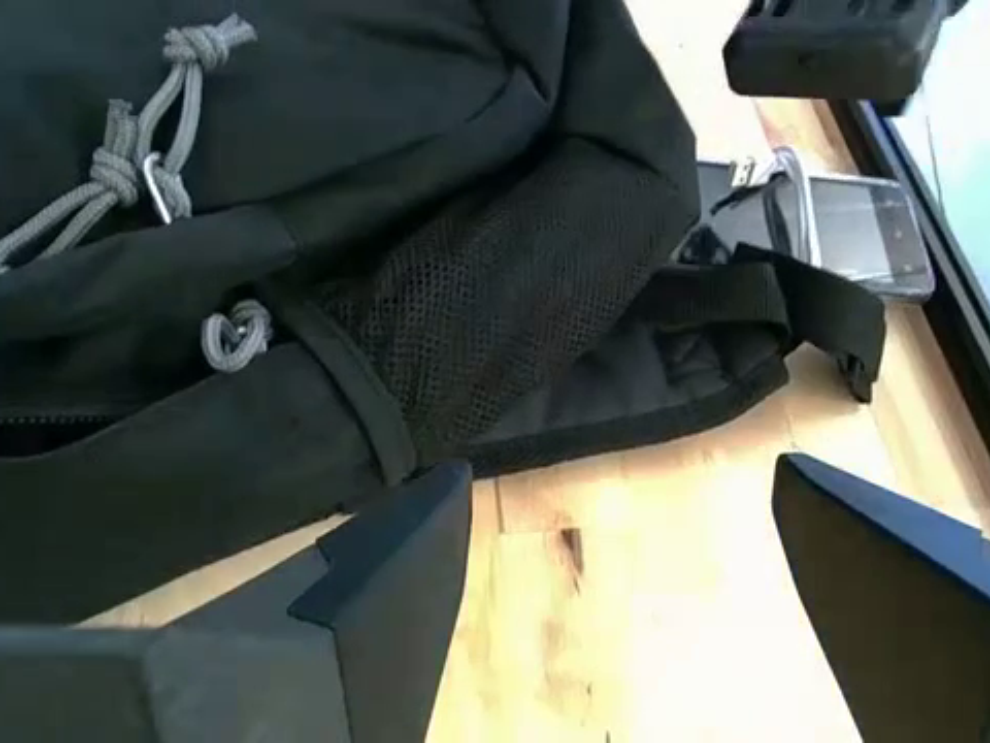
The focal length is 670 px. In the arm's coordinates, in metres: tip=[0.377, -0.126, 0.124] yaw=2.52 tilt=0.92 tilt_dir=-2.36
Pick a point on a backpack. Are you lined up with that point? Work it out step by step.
Backpack: at (335, 285)
Going straight down, the gripper lands at: (512, 631)
Gap right in the image ≈ -0.066 m
Gap up in the image ≈ 0.080 m
Image right, in the arm's axes = (cos(yaw), sin(yaw)) = (cos(2.52), sin(2.52)) = (-0.813, 0.582)
Image up, in the arm's axes = (-sin(yaw), cos(yaw)) = (-0.582, -0.813)
Move = gap right * image right + gap up * image up = -0.066 * (-0.813, 0.582) + 0.080 * (-0.582, -0.813) = (0.007, -0.103) m
Target = tip + move = (0.377, -0.126) + (0.007, -0.103) = (0.384, -0.229) m
Distance to move = sqrt(0.007^2 + (-0.103)^2) = 0.103 m
Lined up (within 0.02 m)? 0.103 >= 0.02, so no
